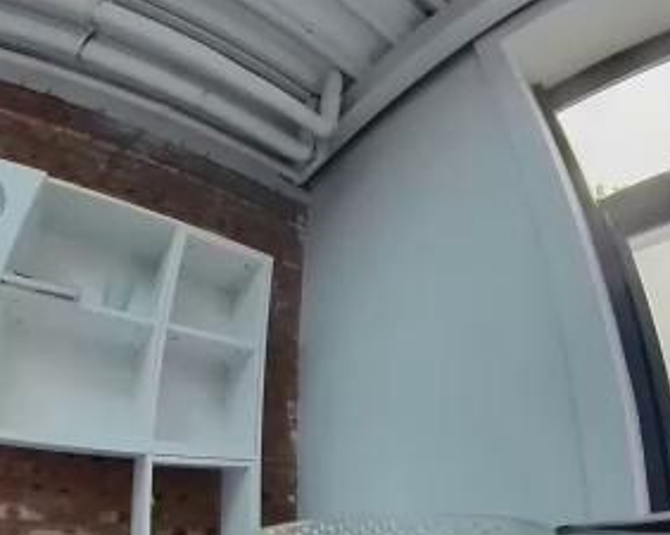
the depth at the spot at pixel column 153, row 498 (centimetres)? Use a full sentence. The camera sees the spot at pixel column 153, row 498 at a depth of 89.5 cm.
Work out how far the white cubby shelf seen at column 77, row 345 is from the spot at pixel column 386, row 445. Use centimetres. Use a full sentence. Measured point to point, the white cubby shelf seen at column 77, row 345 and the spot at pixel column 386, row 445 are 94.8 cm apart.
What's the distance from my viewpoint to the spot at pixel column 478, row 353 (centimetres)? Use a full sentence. The spot at pixel column 478, row 353 appears at a camera distance of 83.3 cm.
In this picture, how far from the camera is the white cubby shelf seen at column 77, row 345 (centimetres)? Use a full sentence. From the viewpoint of this photo, the white cubby shelf seen at column 77, row 345 is 94.6 cm away.
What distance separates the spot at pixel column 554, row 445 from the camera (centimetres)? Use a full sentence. The distance from the camera to the spot at pixel column 554, row 445 is 58.5 cm.
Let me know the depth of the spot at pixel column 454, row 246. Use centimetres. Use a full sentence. The spot at pixel column 454, row 246 sits 105.3 cm from the camera.
